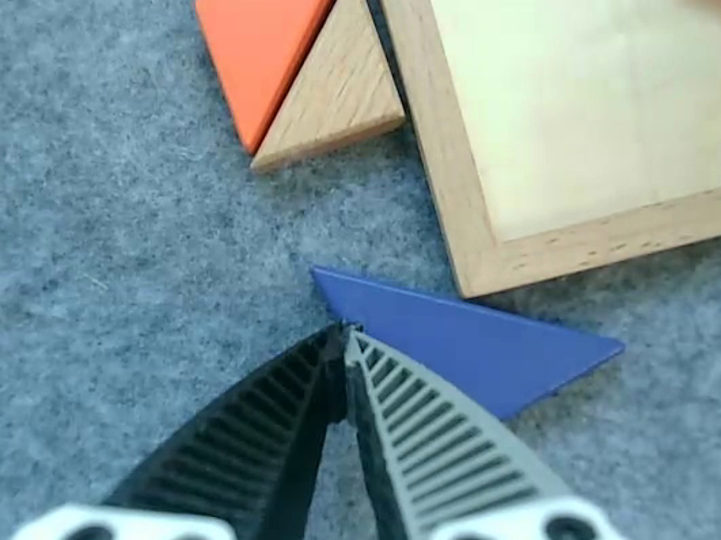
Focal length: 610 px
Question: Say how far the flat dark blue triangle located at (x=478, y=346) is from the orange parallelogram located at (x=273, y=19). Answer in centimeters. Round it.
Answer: About 8 cm apart.

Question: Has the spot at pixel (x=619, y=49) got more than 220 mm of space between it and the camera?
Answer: No.

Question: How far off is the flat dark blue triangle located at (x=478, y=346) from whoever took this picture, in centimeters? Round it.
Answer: 12 cm.

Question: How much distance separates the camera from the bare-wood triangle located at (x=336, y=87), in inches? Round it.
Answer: It's 5 in away.

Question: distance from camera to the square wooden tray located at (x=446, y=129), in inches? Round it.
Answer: It's 5 in away.

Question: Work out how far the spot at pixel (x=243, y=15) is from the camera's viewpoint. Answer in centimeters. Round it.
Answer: The camera is 13 cm from the spot at pixel (x=243, y=15).

